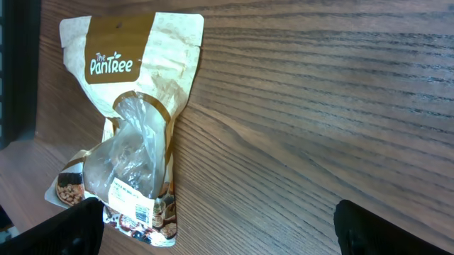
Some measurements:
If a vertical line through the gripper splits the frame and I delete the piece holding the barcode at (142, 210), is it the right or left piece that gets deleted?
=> Left.
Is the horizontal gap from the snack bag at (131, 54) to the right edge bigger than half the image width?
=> Yes.
